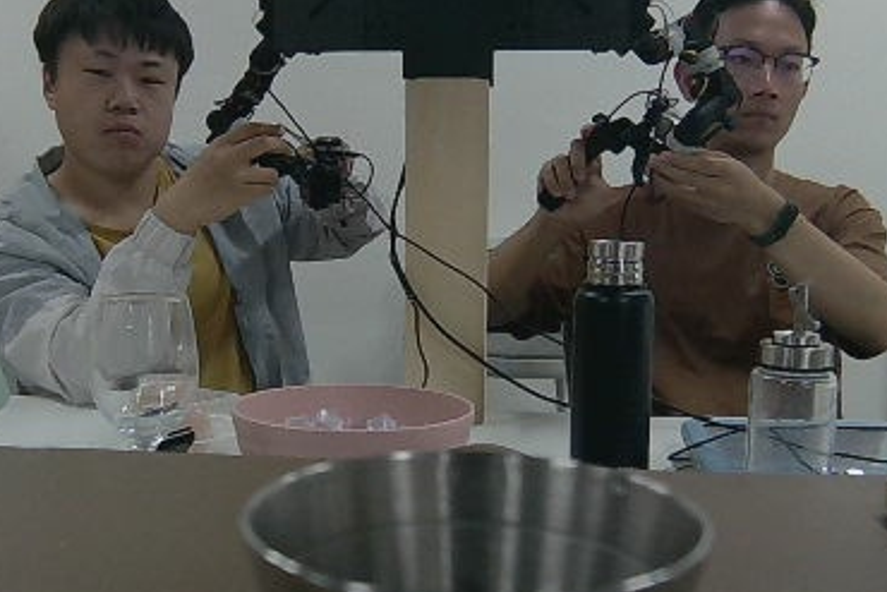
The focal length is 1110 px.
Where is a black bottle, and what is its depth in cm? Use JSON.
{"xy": [610, 324], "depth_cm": 97.0}
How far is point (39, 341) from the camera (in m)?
1.428
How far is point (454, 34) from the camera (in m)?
1.234
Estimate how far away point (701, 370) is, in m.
1.635
